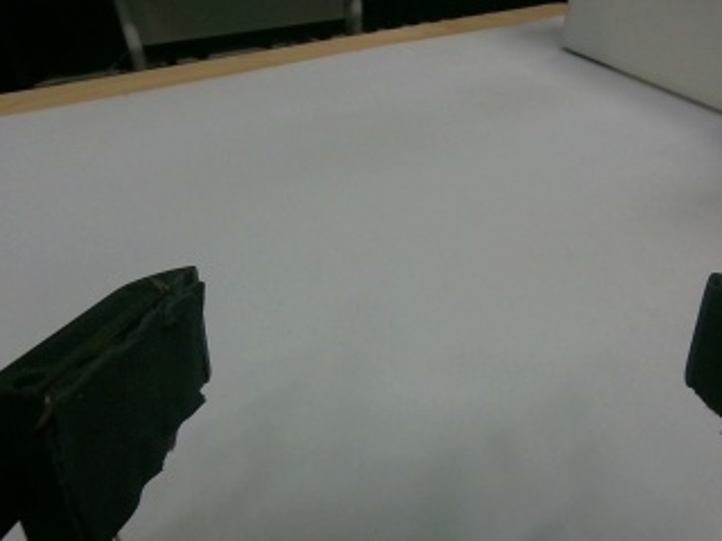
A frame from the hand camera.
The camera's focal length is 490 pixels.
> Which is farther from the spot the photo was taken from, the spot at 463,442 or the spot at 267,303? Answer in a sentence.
Comparing the spot at 267,303 and the spot at 463,442, the more distant object is the spot at 267,303.
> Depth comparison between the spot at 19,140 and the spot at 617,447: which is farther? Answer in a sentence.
As for the spot at 19,140 and the spot at 617,447, the farther away is the spot at 19,140.
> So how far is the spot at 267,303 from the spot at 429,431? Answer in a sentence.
The estimated distance from the spot at 429,431 to the spot at 267,303 is 3.5 inches.
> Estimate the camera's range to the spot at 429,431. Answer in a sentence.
The distance between the lens and the spot at 429,431 is 6.6 inches.
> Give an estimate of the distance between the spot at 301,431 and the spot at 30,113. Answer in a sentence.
The real-world distance between the spot at 301,431 and the spot at 30,113 is approximately 12.4 inches.
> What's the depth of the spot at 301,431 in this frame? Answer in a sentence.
The z-distance from the camera to the spot at 301,431 is 6.7 inches.
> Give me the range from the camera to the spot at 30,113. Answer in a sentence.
The distance from the camera to the spot at 30,113 is 13.8 inches.
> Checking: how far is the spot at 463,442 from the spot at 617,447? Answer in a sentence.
The estimated distance from the spot at 617,447 to the spot at 463,442 is 2.1 inches.
